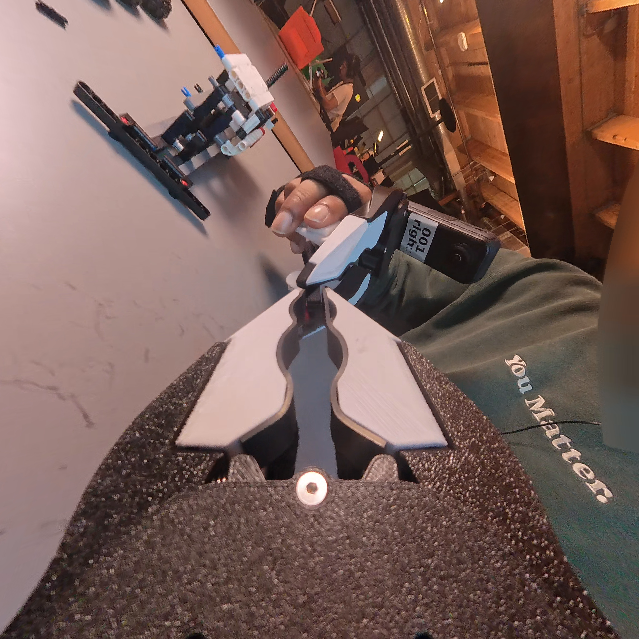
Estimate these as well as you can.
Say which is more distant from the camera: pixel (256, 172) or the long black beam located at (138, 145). pixel (256, 172)
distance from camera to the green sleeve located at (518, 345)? roughly 29.8 cm
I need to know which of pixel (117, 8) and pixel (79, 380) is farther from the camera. pixel (117, 8)
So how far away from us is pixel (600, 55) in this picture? roughly 283.6 cm
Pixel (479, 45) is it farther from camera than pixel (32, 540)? yes
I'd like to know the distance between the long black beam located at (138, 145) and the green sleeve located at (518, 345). roughly 39.6 cm
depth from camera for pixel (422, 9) roughly 458.0 cm
